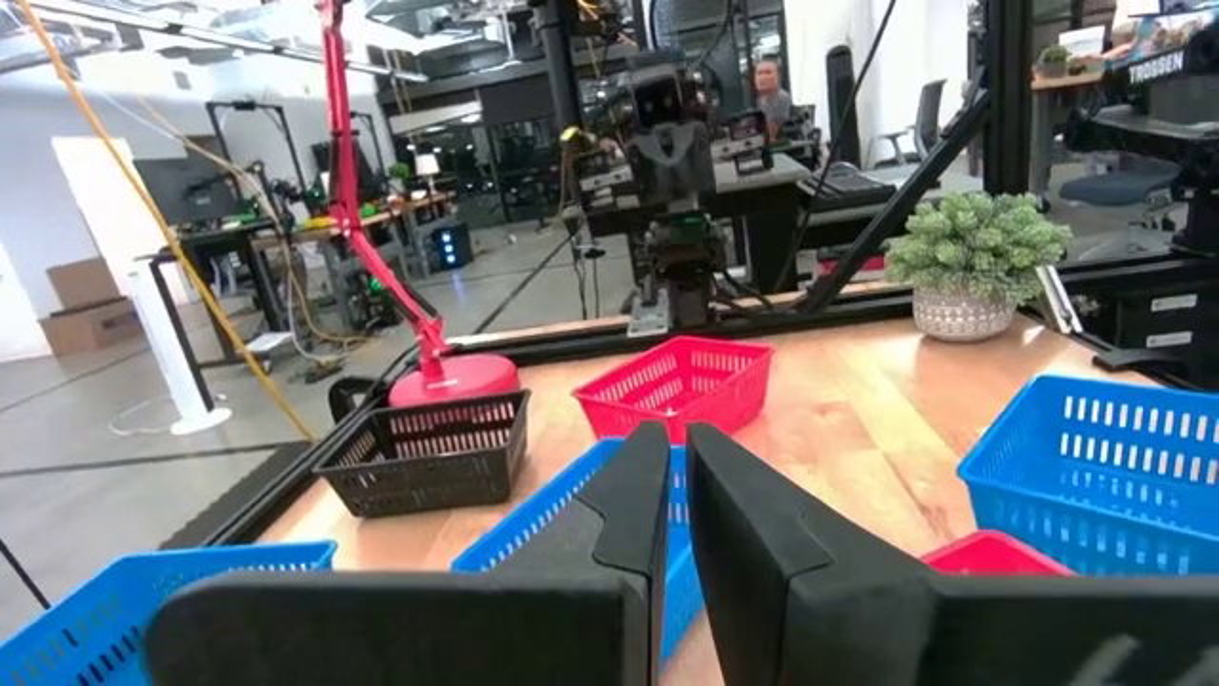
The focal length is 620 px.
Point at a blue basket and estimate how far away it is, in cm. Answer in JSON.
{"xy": [1090, 469], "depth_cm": 38.8}
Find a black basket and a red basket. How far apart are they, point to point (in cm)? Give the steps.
Black basket: pixel (400, 479), depth ≈ 46.5 cm
Red basket: pixel (713, 399), depth ≈ 48.5 cm
Offset across the image ≈ 24.6 cm
Depth offset = 48.5 - 46.5 = 2.0 cm
Distance = sqrt(offset across the image^2 + depth offset^2) = sqrt(24.6^2 + 2.0^2) = 24.7 cm
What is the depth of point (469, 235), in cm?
485.7
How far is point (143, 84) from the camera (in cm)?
412.0
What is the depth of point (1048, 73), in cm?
321.4
